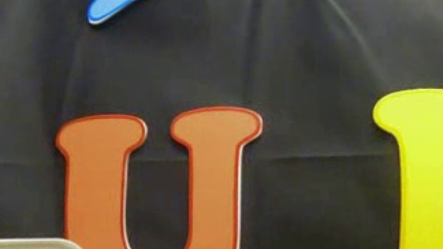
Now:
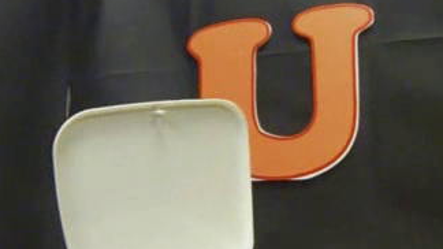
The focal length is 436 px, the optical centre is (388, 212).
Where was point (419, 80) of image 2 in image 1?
[309, 203]
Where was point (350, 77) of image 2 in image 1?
[231, 196]
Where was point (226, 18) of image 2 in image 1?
[100, 111]
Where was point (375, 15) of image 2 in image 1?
[263, 124]
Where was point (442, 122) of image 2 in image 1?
out of view
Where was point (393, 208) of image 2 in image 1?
out of view
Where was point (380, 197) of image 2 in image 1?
out of view
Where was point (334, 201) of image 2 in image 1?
out of view
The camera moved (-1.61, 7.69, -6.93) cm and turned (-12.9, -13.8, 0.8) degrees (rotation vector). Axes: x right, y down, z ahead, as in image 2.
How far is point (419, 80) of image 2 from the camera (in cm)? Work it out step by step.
In image 1: (309, 203)
Lens distortion: too large to triangulate
Depth: about 58.3 cm
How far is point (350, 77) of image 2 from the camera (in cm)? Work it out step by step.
In image 1: (231, 196)
Lens distortion: too large to triangulate
Depth: about 60.4 cm
